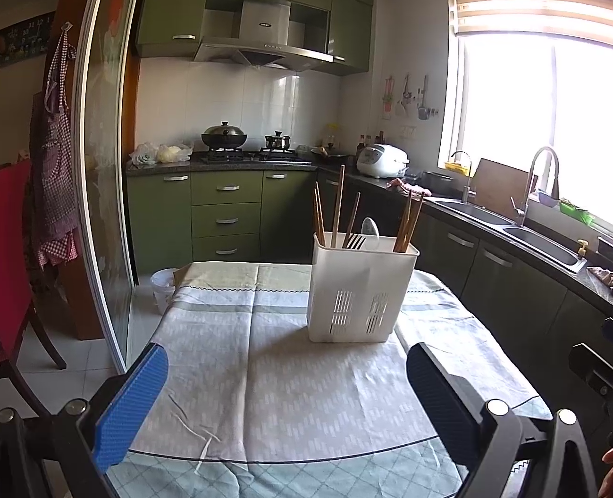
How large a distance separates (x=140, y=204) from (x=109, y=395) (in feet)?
5.829

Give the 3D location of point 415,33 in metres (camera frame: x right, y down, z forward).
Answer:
(0.830, -1.591, 1.585)

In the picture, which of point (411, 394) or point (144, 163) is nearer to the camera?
point (411, 394)

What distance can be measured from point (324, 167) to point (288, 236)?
562 mm

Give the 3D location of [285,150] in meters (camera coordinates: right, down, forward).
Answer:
(-0.149, -0.746, 2.111)

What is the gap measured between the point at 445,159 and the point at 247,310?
173.6cm

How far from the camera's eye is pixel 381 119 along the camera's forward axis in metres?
2.083

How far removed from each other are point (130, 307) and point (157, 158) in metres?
0.967

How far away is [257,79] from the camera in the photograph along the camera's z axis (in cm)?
203.9

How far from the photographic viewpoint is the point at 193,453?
226 mm

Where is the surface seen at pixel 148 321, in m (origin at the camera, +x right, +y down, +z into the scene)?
(-0.881, 0.399, 1.421)

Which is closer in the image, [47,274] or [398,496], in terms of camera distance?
[398,496]

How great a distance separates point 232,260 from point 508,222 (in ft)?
5.646

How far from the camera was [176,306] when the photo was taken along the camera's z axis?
457mm

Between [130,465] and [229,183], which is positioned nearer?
[130,465]

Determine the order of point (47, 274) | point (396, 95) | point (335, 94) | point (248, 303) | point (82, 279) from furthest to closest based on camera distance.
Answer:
point (335, 94) > point (396, 95) > point (47, 274) > point (82, 279) > point (248, 303)

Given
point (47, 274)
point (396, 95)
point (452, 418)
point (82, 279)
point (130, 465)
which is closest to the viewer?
point (452, 418)

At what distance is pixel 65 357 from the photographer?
3.310 feet

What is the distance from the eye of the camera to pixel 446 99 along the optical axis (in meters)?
1.543

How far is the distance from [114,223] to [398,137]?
1.916 meters

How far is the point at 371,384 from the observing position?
0.353 meters

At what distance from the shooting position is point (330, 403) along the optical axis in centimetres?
31.8

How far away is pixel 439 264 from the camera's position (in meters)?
1.148
